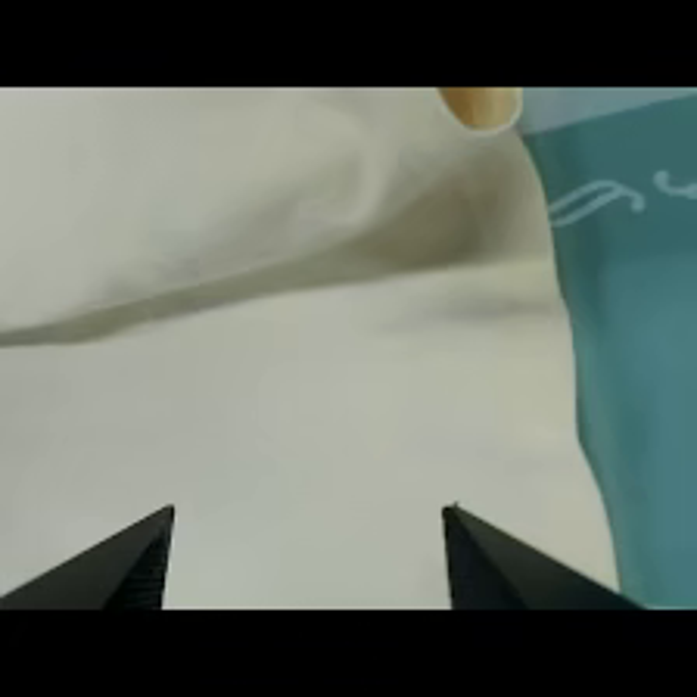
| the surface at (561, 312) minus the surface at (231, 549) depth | -124 mm |
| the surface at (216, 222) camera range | 253 mm |
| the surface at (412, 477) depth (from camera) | 247 mm |
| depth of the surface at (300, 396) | 262 mm |
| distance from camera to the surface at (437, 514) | 247 mm |
